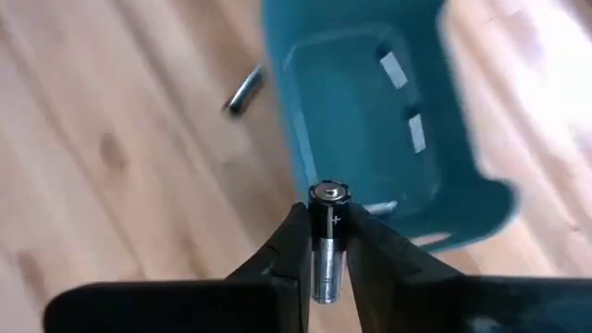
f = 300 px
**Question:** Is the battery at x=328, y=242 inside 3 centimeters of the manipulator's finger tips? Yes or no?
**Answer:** Yes.

